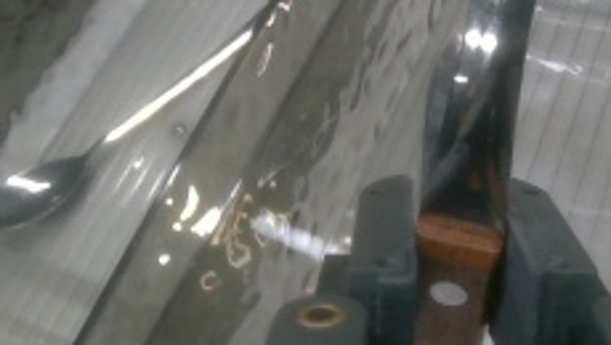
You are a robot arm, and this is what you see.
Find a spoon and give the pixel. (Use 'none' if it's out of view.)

(102, 149)

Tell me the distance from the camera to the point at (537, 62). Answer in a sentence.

The z-distance from the camera to the point at (537, 62) is 0.255 m.

